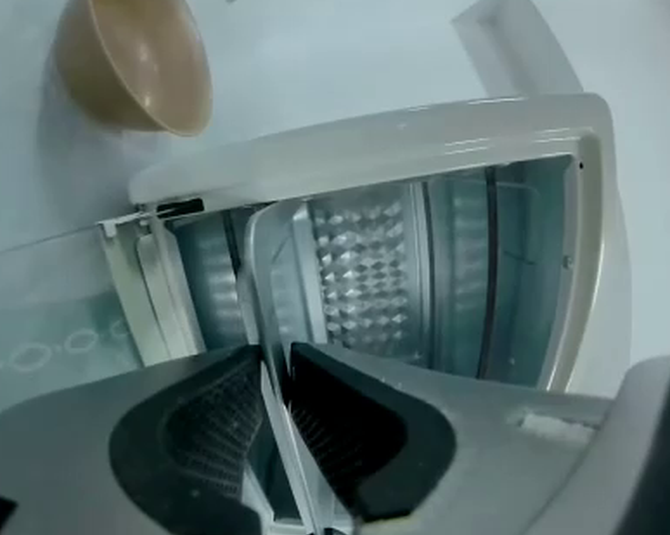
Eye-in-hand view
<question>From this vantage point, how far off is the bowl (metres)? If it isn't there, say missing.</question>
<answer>I'd say 0.098 m.</answer>
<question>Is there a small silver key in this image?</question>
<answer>No</answer>
